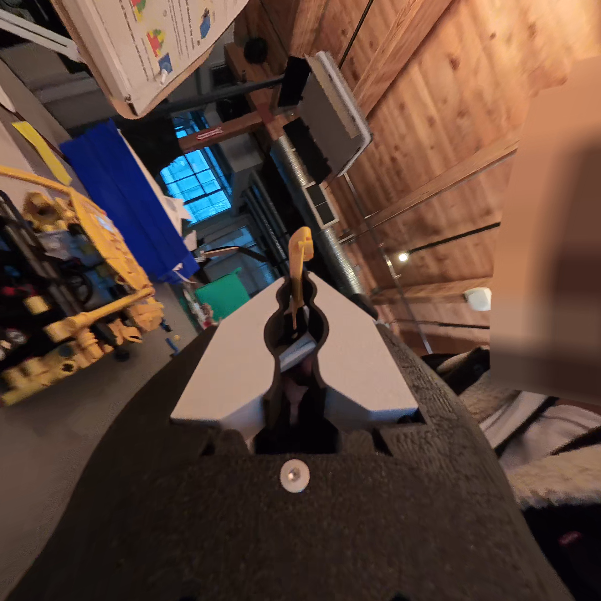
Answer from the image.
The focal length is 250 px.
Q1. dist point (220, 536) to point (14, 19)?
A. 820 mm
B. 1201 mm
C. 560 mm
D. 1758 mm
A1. C

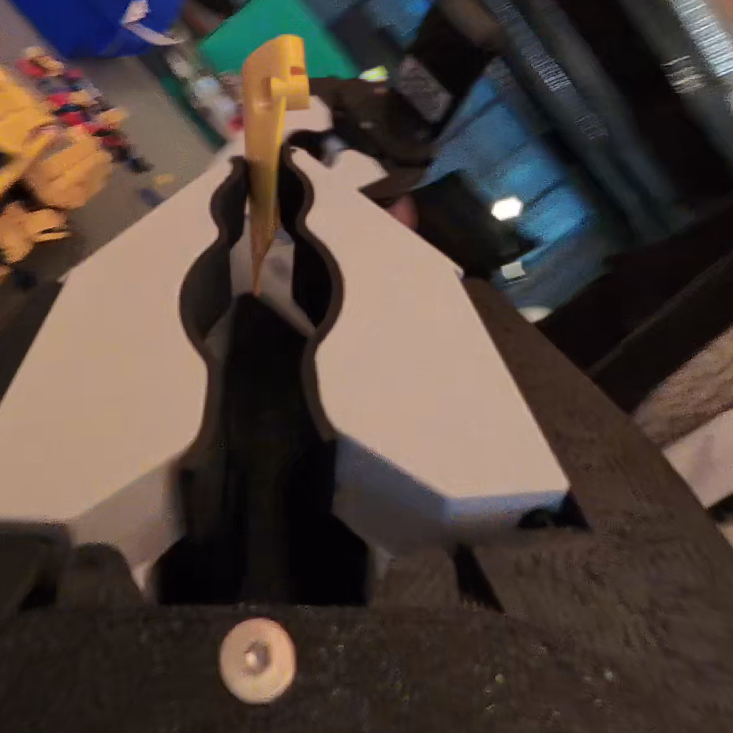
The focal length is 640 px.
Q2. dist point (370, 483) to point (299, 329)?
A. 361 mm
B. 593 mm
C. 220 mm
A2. A

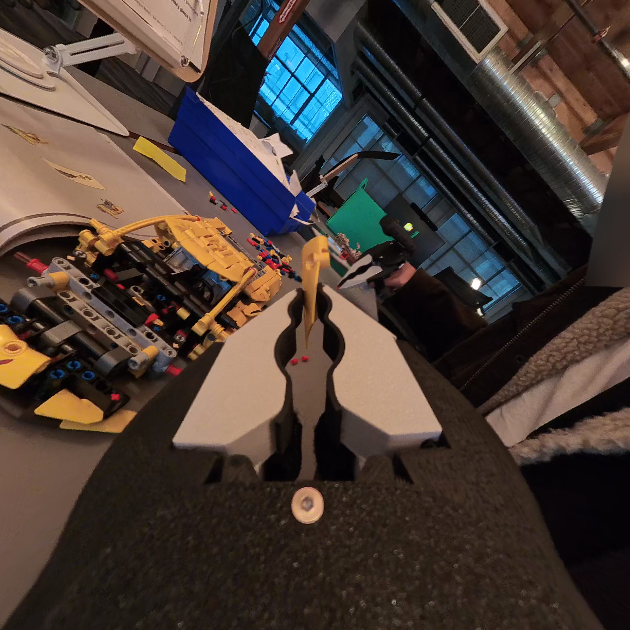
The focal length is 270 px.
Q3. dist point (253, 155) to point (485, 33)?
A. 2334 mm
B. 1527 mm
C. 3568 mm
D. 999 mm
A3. C

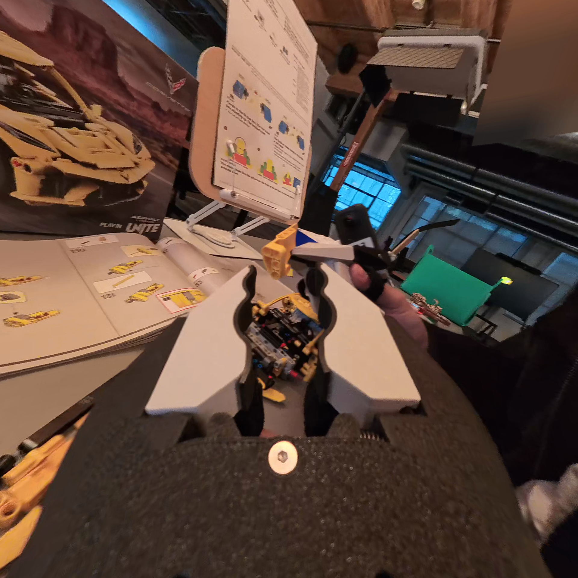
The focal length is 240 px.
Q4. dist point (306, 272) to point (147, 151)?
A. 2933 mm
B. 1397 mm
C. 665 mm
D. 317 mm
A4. D

